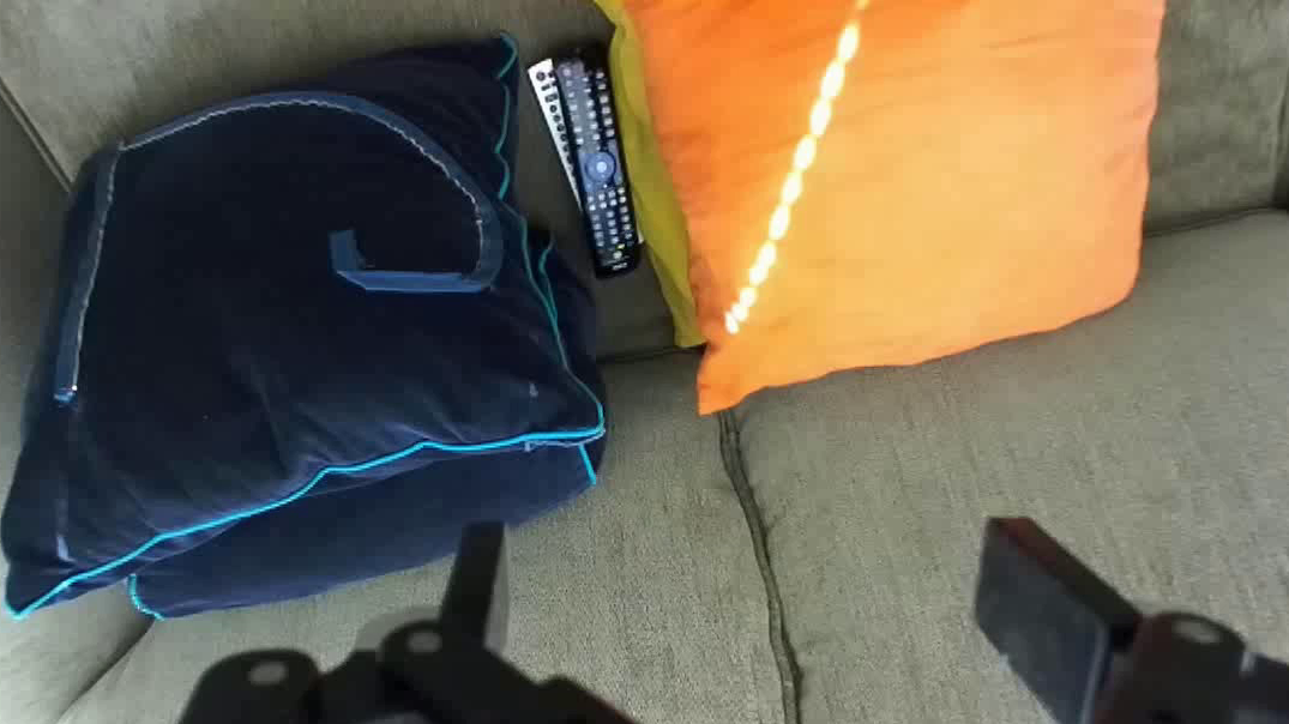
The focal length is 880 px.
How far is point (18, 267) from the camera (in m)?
0.781
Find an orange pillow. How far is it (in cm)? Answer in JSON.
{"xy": [938, 180], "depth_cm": 63.1}
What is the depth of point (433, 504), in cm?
70.7
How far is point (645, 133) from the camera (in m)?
0.788
